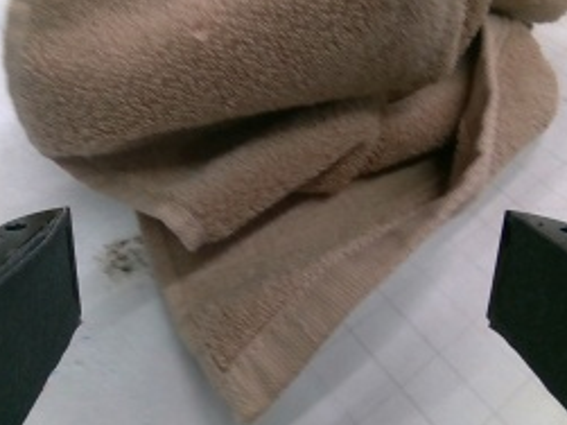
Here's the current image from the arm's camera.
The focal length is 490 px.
Question: Give the depth of point (x=477, y=313) relative to the camera.
(1) 71.6 centimeters (2) 18.6 centimeters (3) 36.5 centimeters
Answer: (2) 18.6 centimeters

Question: how about the towel seen at (x=299, y=129), is it farther than 30 centimeters from the camera
(1) No (2) Yes
Answer: (1) No

Question: Can you measure point (x=477, y=313) to the towel seen at (x=299, y=129)?
(1) 9.6 centimeters (2) 4.4 centimeters (3) 6.5 centimeters
Answer: (1) 9.6 centimeters

Question: In the actual world, point (x=50, y=233) is how far from point (x=299, y=227)?
(1) 6.1 centimeters (2) 3.2 centimeters (3) 11.6 centimeters
Answer: (3) 11.6 centimeters

Question: camera to point (x=68, y=166) distance pls
(1) 27.2 centimeters (2) 14.6 centimeters
Answer: (2) 14.6 centimeters

